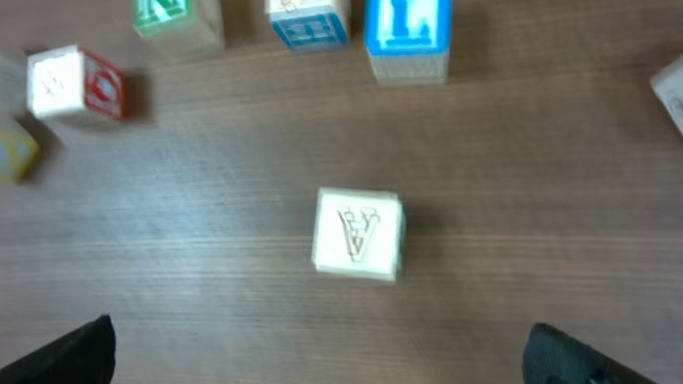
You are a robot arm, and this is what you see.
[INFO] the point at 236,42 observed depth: 212 mm.
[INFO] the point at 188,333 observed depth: 198 mm.
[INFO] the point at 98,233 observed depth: 215 mm.
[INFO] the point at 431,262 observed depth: 181 mm.
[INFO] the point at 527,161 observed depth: 178 mm.
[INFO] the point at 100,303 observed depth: 210 mm.
